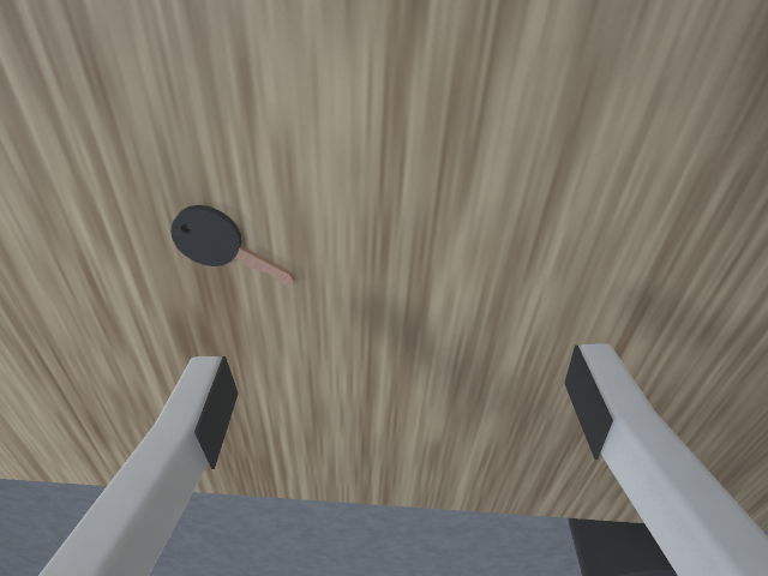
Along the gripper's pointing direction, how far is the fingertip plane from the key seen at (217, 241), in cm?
6.6 centimeters.
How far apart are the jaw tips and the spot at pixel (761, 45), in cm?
14.4 centimeters.
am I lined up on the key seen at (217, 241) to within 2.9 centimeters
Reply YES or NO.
NO.
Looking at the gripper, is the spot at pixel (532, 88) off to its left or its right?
Right.
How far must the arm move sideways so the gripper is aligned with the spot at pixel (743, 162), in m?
0.119 meters to the right.
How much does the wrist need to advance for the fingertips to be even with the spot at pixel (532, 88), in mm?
62 millimeters.
